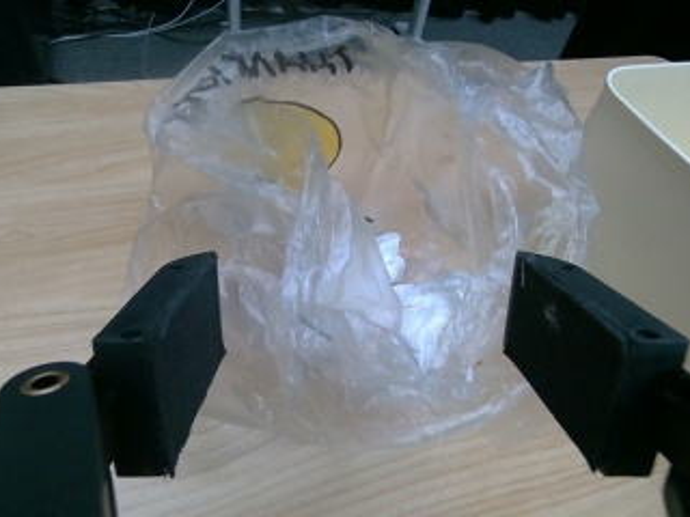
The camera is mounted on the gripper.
the spot at [72, 154] distance to camera: 13.5 inches
greater camera distance (the spot at [507, 233], the spot at [89, 46]): the spot at [89, 46]
the spot at [647, 466] to the spot at [72, 154] dist: 15.3 inches
nearest pick (the spot at [272, 54], the spot at [647, 466]): the spot at [647, 466]
depth of the spot at [576, 468]: 10.0 inches
distance the spot at [576, 468] to the spot at [89, 46]: 74.2 inches
estimated depth of the spot at [76, 274]: 10.9 inches
